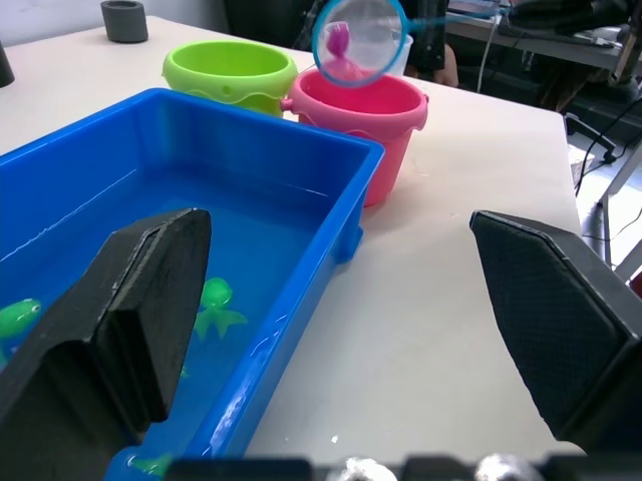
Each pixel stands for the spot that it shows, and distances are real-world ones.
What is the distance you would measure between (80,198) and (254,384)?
0.700 feet

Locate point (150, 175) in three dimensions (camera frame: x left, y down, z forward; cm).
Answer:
(13.6, -5.0, 31.8)

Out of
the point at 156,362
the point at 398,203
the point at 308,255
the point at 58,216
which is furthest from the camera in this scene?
the point at 398,203

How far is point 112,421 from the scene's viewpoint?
0.201ft

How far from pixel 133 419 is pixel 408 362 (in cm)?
18.8

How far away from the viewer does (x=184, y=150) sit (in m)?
0.323

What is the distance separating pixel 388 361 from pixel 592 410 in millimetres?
172

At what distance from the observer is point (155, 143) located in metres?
0.318

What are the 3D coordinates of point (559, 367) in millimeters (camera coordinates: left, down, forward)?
(-41, 22, 66)

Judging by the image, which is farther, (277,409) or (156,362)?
(277,409)

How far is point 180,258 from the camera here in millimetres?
76

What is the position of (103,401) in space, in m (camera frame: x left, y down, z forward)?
(0.032, 0.025, 0.059)

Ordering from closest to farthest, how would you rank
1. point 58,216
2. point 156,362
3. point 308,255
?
point 156,362 < point 308,255 < point 58,216

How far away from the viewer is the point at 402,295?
273 mm

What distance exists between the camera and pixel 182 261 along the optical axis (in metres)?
0.077

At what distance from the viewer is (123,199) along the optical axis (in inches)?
11.60

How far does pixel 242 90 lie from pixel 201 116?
3.8cm

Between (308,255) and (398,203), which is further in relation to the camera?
(398,203)

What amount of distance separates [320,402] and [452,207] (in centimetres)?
23.8

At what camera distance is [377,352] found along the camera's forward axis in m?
0.231

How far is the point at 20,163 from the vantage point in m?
0.219

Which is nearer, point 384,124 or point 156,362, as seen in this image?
point 156,362
